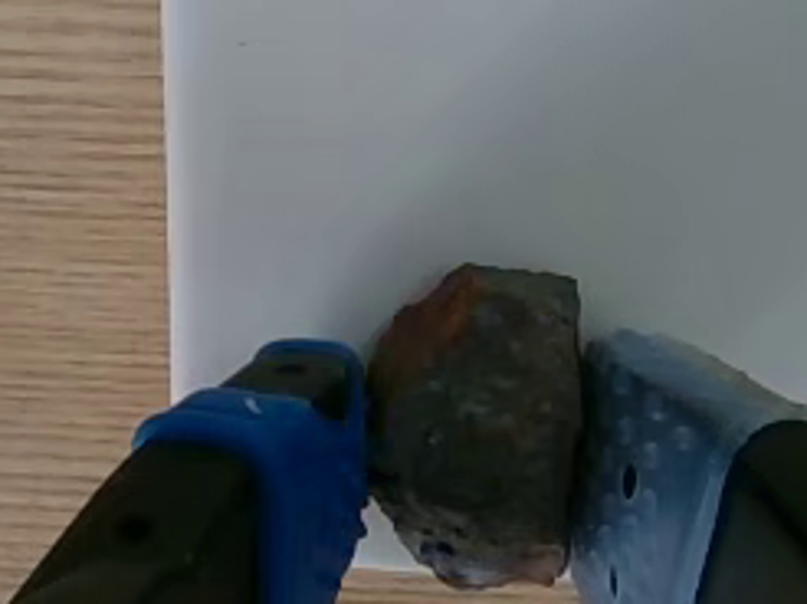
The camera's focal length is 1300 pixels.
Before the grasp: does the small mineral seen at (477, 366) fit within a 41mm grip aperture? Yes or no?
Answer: Yes
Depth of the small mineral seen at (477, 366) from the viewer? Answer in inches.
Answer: About 4.7in
